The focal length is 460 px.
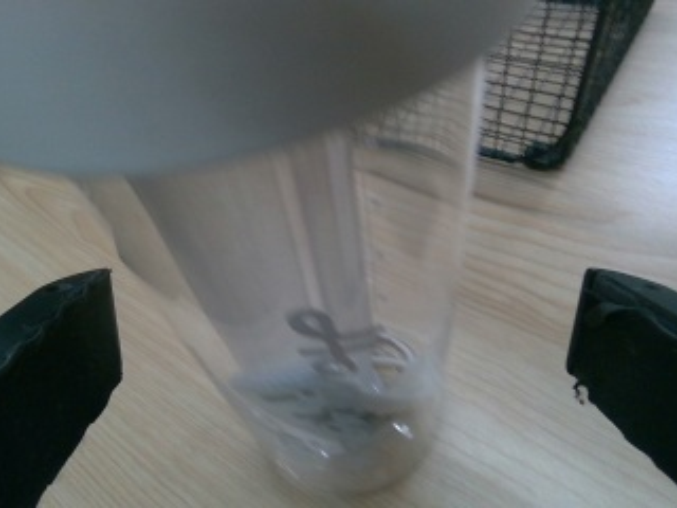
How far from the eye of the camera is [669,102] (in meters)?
0.273

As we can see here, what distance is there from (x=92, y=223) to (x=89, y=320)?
0.230 m

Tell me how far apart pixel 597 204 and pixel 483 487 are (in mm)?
146

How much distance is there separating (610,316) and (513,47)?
0.307m

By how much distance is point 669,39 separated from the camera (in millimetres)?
319

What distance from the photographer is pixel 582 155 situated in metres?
0.253

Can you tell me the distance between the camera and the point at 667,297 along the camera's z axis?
0.074 meters

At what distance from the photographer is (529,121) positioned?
10.79 inches

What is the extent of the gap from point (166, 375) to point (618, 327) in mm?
174

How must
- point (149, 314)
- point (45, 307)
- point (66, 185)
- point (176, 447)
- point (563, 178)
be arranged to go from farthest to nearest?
point (66, 185) > point (563, 178) > point (149, 314) > point (176, 447) > point (45, 307)

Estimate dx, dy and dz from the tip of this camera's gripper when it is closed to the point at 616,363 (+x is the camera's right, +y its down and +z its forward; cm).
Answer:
(4.4, 1.1, -3.7)

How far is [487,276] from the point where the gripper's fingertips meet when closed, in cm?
11.7

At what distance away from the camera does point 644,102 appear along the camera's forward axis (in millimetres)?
276

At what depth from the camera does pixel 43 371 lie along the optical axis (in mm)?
60

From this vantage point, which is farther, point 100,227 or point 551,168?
point 100,227

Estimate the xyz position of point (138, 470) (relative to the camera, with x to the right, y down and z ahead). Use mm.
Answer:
(-76, 83, 169)

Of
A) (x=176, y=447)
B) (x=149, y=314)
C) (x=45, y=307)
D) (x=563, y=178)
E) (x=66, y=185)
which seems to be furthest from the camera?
(x=66, y=185)

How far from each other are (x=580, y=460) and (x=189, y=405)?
0.143 m

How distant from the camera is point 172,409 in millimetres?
184

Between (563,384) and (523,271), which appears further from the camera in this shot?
(523,271)

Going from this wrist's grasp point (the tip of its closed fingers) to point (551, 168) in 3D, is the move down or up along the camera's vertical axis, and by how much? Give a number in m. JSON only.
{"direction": "up", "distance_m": 0.051}

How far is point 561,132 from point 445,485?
18.0cm

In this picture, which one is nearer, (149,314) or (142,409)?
(142,409)

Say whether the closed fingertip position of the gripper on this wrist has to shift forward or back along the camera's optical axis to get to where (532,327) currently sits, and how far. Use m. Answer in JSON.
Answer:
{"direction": "forward", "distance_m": 0.078}

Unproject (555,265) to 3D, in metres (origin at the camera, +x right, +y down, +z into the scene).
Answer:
(0.094, 0.005, 0.209)

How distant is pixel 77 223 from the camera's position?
27.3cm

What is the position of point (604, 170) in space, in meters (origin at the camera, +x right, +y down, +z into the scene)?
(0.134, -0.042, 0.243)
